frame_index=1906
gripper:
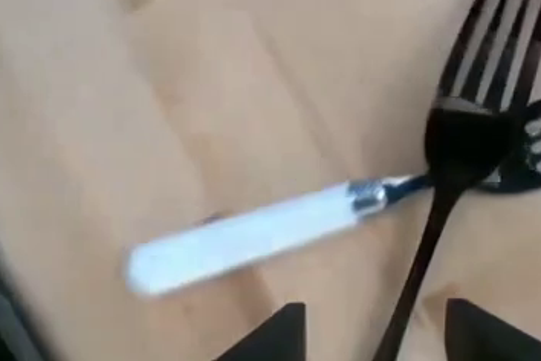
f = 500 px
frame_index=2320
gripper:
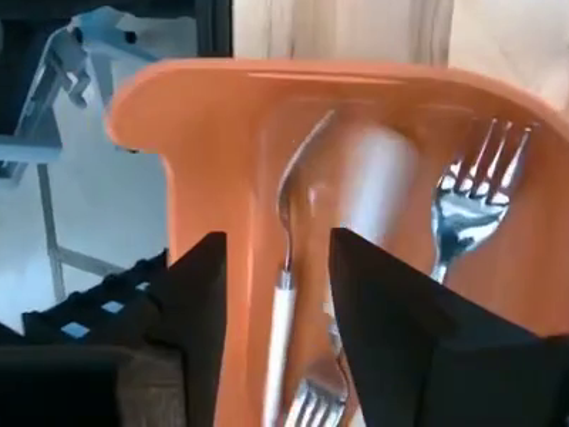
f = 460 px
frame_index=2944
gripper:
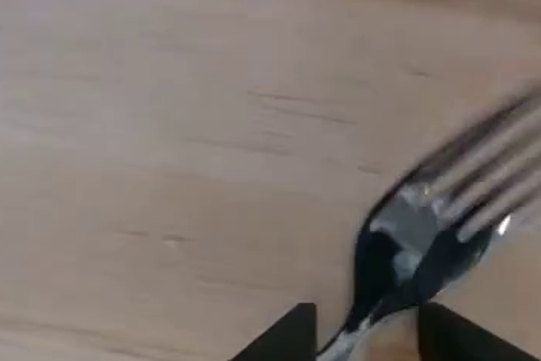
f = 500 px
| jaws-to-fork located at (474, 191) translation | 0.018m right, then 0.030m up, then 0.000m forward |
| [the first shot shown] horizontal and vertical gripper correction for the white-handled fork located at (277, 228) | 0.028m left, then 0.003m up |
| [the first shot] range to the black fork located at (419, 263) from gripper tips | 0.046m |
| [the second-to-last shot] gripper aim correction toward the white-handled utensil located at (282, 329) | 0.012m right, then 0.090m down |
